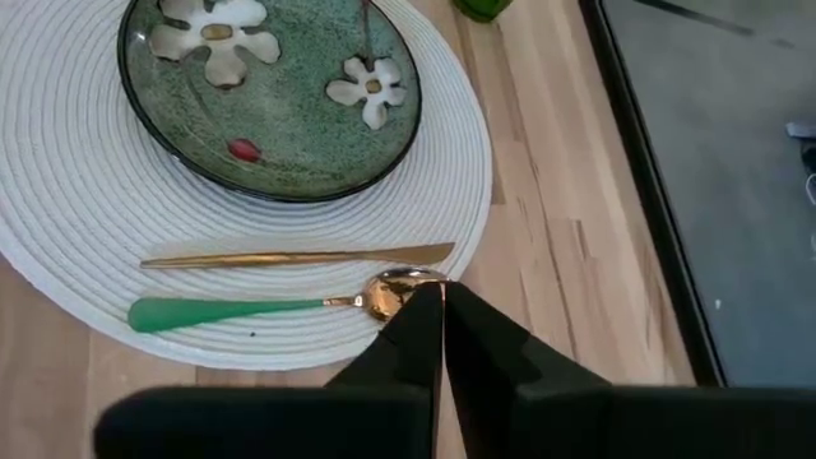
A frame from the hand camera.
The in-plane displacement between the gripper axis and the green-handled spoon at (267, 306) amounts to 0.102 meters left and 0.086 meters down.
Taken left-right from the claw, the gold knife at (296, 259) is located 0.087 meters left.
